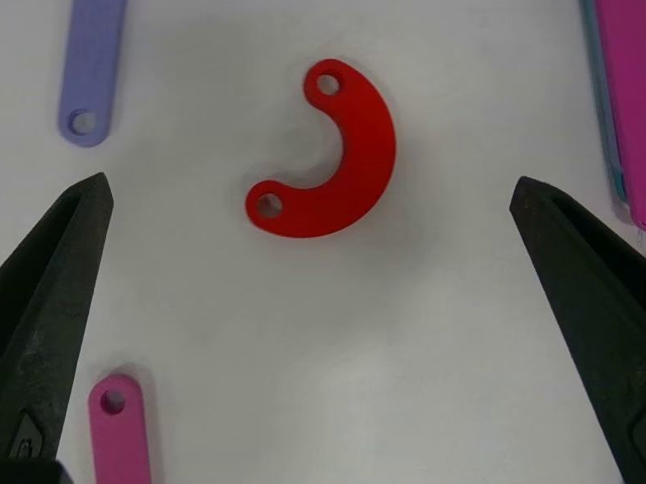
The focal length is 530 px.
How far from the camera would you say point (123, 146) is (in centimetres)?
19.0

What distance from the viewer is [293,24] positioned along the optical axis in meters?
0.20

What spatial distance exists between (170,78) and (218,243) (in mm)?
65

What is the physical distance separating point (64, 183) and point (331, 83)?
10.6 cm

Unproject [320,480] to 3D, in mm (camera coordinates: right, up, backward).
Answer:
(-1, -86, -196)

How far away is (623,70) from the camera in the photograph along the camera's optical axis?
0.20 metres

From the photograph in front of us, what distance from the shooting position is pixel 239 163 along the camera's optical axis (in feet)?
0.64

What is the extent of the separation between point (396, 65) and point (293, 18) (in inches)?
1.70

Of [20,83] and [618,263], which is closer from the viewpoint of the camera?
[618,263]

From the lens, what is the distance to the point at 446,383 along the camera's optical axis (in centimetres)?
20.2

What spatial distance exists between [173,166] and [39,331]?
122 mm

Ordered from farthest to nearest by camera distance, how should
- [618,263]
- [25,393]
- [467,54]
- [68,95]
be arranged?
[467,54] > [68,95] > [618,263] > [25,393]

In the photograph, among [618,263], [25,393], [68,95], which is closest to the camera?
[25,393]

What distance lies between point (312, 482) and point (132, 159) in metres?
0.14

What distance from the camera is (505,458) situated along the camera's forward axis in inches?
8.01

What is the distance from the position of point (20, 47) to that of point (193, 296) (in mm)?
115

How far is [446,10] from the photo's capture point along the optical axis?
204 mm

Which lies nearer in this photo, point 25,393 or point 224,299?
point 25,393

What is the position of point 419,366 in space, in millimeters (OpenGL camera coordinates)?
(35, -46, -201)

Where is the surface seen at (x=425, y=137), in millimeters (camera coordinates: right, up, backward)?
(38, 40, -203)

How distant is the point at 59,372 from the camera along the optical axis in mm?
87

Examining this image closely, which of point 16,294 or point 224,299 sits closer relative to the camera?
point 16,294

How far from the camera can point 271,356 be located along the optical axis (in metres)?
0.20
